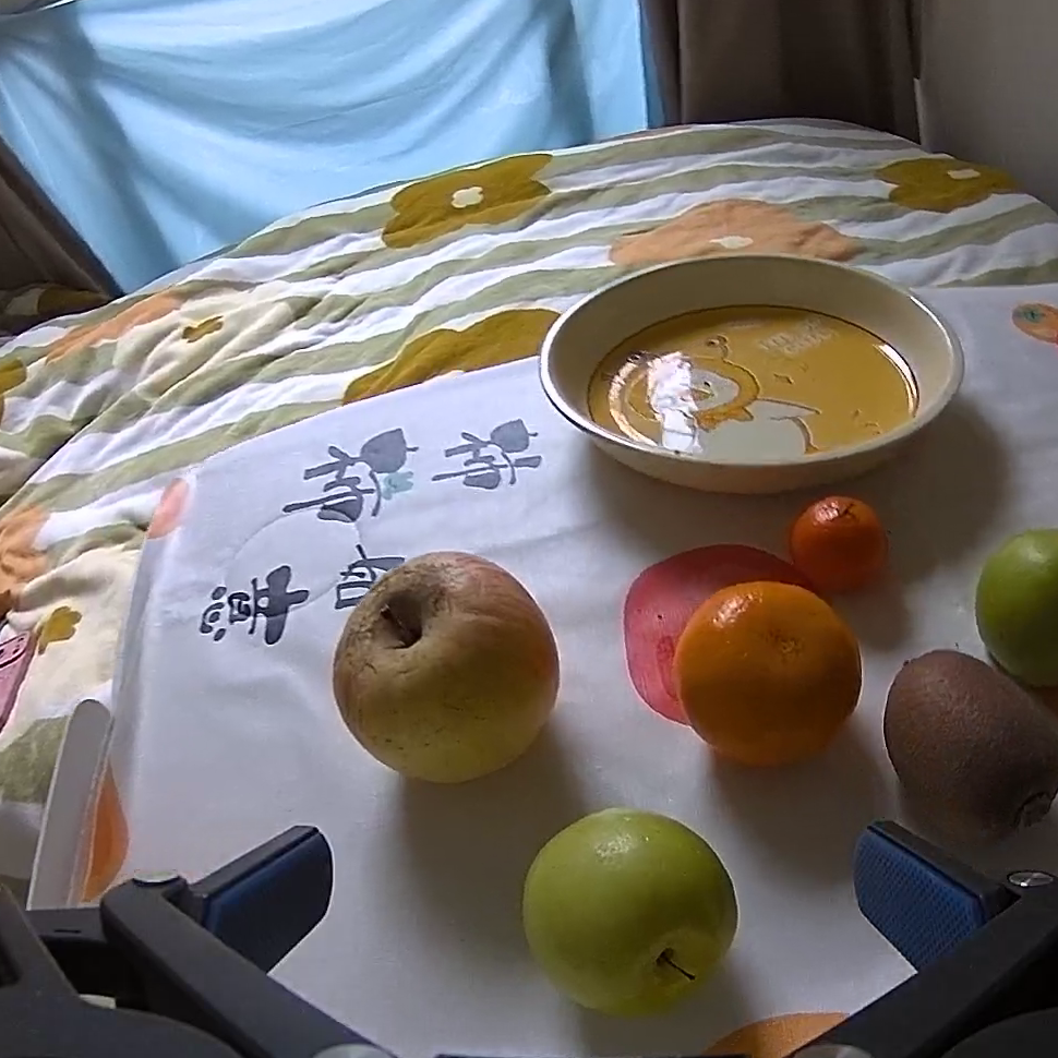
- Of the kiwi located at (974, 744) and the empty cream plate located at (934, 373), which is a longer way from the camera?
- the empty cream plate
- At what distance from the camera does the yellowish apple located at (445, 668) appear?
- 23.2 centimeters
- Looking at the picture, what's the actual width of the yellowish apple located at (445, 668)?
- 7.1 centimeters
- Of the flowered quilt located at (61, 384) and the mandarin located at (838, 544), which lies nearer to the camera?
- the mandarin
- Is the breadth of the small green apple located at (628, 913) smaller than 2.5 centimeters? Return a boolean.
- false
